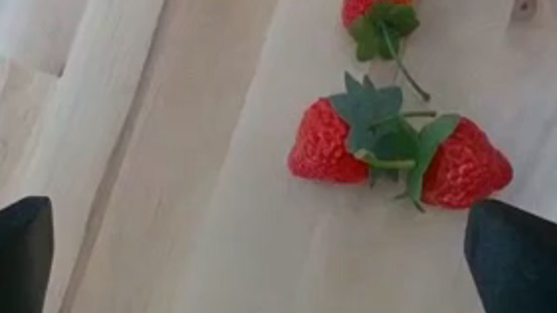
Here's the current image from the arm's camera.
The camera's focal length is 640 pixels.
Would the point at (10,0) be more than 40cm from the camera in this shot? No.
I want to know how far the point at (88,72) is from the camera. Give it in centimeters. 28.4cm.
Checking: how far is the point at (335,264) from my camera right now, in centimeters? 25.3cm.
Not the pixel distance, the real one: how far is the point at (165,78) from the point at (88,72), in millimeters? 38mm.
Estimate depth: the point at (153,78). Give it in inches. 10.9in.
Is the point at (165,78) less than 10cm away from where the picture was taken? No.
